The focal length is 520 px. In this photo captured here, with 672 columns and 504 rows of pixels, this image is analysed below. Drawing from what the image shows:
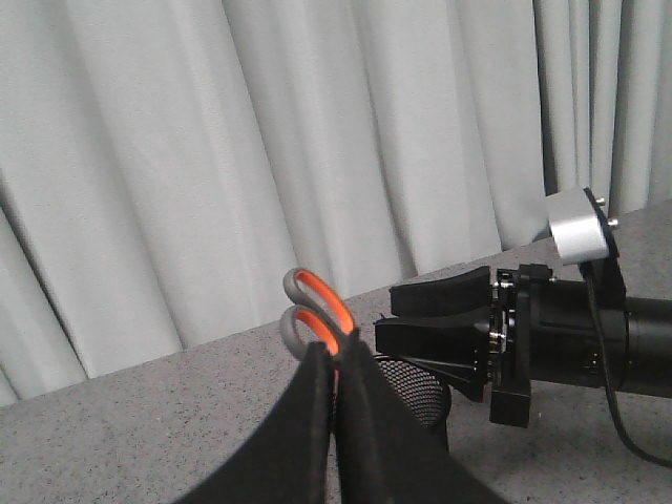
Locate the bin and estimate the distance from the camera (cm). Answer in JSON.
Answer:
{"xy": [419, 394], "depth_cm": 37.4}

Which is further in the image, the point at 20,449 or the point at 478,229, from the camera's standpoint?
the point at 478,229

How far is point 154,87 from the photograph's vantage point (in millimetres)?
542

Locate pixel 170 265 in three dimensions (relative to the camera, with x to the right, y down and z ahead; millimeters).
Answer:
(-196, 40, 611)

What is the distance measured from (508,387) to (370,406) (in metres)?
0.224

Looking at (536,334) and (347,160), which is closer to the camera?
(536,334)

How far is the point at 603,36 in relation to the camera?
70.5 centimetres

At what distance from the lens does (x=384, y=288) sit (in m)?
0.681

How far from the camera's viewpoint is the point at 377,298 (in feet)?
2.161

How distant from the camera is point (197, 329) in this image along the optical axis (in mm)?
645

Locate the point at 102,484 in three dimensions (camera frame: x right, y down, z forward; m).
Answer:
(-0.201, 0.217, 0.448)

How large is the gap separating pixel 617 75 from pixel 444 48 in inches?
12.73

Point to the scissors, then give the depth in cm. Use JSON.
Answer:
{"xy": [307, 305], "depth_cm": 17.5}

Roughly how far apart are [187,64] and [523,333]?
1.310 ft

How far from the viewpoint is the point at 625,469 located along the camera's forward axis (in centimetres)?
38.9

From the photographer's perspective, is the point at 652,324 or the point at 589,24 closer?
the point at 652,324

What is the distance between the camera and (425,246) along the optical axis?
689mm

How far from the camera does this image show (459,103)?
0.615 m

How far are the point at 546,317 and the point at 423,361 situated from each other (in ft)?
0.247
